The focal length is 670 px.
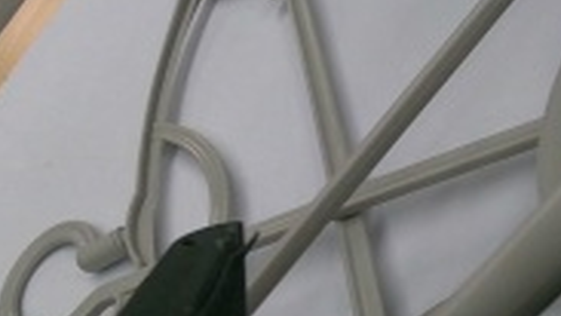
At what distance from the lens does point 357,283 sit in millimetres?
232

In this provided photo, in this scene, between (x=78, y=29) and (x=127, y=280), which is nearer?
(x=127, y=280)

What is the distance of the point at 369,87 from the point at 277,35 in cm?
7.3

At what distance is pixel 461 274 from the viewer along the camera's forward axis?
0.222m

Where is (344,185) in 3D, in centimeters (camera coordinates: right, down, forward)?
(2.5, 1.1, 25.6)

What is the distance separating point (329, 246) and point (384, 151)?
0.043 meters

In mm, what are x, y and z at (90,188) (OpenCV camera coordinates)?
(-96, 17, 352)

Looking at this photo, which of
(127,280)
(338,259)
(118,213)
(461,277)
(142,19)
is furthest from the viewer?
(142,19)

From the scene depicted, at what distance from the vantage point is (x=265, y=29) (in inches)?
13.95

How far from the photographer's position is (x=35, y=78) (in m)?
0.444

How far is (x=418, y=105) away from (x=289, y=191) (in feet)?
0.212

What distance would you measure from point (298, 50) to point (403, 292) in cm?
14.7

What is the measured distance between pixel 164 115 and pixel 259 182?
0.076 meters

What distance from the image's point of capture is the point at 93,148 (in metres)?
0.370

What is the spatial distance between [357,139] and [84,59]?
0.215 metres

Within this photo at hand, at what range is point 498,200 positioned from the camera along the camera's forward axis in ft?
0.756

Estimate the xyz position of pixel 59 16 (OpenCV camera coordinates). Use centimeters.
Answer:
(-14.5, -9.2, 47.5)

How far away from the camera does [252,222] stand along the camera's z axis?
284mm

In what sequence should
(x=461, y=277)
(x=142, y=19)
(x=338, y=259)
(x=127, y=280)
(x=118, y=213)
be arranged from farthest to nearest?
(x=142, y=19)
(x=118, y=213)
(x=127, y=280)
(x=338, y=259)
(x=461, y=277)

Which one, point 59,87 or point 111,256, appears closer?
point 111,256

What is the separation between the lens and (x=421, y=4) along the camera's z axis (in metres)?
0.307

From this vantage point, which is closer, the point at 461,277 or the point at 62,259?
the point at 461,277

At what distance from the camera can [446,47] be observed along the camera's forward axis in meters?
0.269
